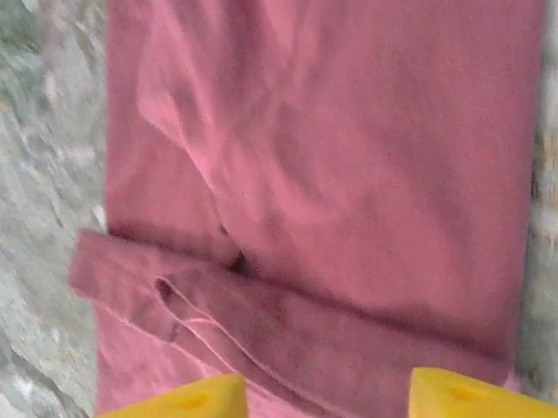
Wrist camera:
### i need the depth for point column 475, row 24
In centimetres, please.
about 15.3 centimetres

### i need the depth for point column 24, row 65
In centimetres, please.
about 38.3 centimetres

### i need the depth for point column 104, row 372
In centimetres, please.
about 30.4 centimetres

